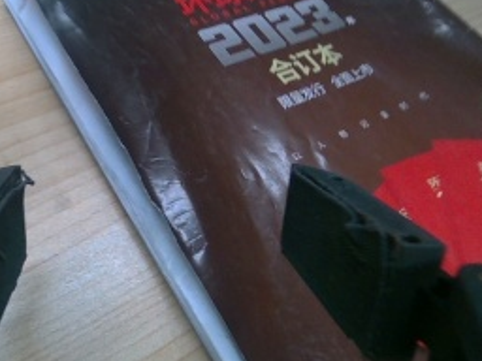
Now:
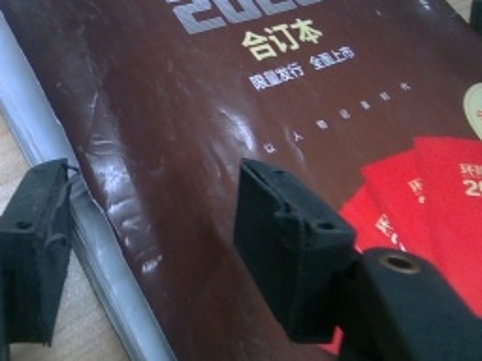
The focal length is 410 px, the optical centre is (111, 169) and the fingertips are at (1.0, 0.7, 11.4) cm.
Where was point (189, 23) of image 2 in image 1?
[223, 57]
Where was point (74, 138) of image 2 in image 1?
[135, 156]
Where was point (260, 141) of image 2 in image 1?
[288, 151]
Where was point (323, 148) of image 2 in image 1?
[345, 154]
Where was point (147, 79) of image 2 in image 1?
[190, 107]
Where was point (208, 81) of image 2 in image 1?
[241, 104]
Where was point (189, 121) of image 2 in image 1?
[226, 137]
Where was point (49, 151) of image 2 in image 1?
[116, 162]
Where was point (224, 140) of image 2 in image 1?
[257, 151]
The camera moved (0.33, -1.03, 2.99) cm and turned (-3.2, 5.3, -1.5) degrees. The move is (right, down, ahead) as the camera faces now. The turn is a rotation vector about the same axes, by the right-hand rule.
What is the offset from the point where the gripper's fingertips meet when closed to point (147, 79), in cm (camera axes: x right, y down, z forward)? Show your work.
Match in image 1: (190, 107)
Lens distortion: small
Without the rotation = (190, 107) rotated by (3.2, -5.3, 1.5) degrees = (154, 86)
Parallax in x = 154 - 147 = 7 px, too small to triangulate
Depth by eye: about 12.7 cm
Right of the camera = (x - centre x) * depth / focal length = (147 - 111) * 12.7 / 410 = 1.1 cm
Down from the camera = (y - centre y) * depth / focal length = (79 - 169) * 12.7 / 410 = -2.8 cm
Offset = (right, down, depth) - fingertips = (1.1, -2.8, 12.7) - (1.0, 0.7, 11.4) = (0.1, -3.5, 1.3) cm
Would the fingertips close on that exact spot? no
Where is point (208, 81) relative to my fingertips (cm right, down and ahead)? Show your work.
Match in image 1: (241, 104)
Lens distortion: small
Without the rotation = (241, 104) rotated by (3.2, -5.3, 1.5) degrees = (203, 85)
Parallax in x = 203 - 208 = -5 px, too small to triangulate
Depth by eye: about 13.5 cm
Right of the camera = (x - centre x) * depth / focal length = (208 - 111) * 13.5 / 410 = 3.2 cm
Down from the camera = (y - centre y) * depth / focal length = (81 - 169) * 13.5 / 410 = -2.9 cm
Offset = (right, down, depth) - fingertips = (3.2, -2.9, 13.5) - (1.0, 0.7, 11.4) = (2.2, -3.6, 2.1) cm
Would the fingertips close on that exact spot? no
